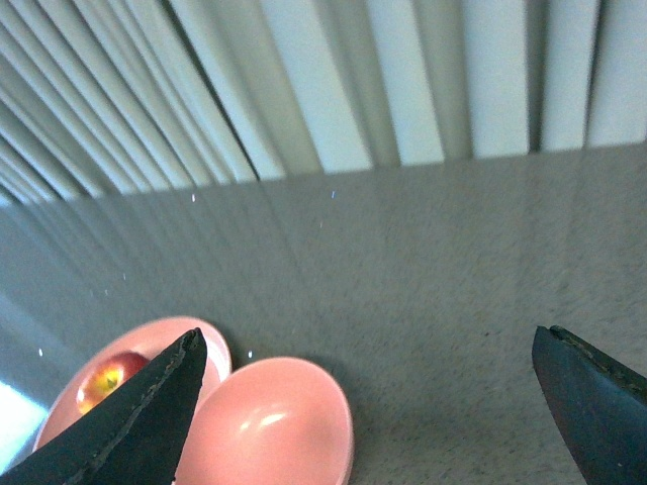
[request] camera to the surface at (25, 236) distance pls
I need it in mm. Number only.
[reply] 848
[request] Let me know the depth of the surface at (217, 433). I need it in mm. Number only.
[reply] 339
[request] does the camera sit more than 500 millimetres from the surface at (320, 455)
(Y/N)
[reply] N
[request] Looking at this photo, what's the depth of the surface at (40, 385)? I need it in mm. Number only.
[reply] 493
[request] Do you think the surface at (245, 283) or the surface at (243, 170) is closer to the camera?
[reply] surface at (245, 283)
